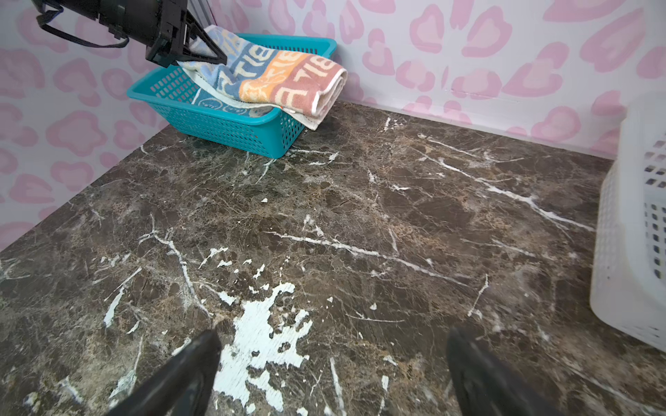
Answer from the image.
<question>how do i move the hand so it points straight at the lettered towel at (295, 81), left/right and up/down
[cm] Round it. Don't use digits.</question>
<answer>Left five centimetres; up nine centimetres.</answer>
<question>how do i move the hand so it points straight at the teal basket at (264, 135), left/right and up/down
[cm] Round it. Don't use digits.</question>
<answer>Left ten centimetres; up two centimetres.</answer>
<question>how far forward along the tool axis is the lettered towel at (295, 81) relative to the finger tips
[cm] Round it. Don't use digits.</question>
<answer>Thirty-four centimetres.</answer>
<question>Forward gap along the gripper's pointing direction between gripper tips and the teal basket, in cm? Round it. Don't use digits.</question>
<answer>Thirty-three centimetres.</answer>
